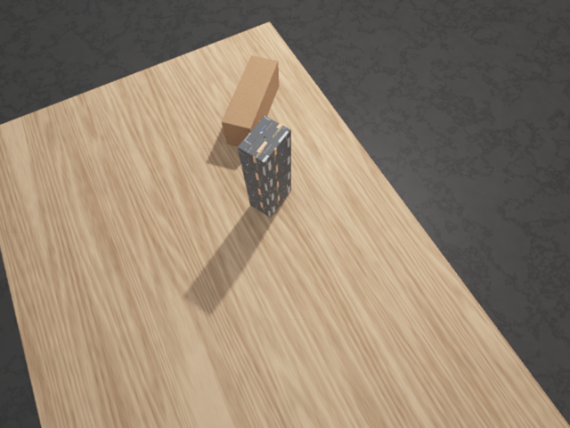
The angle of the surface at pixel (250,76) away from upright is 90 deg.
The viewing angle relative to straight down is 25 deg.
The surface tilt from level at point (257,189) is 90 deg.
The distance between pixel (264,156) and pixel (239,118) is 215 mm.
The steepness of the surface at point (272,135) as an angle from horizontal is 0 deg.
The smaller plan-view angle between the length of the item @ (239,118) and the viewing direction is 18 deg.
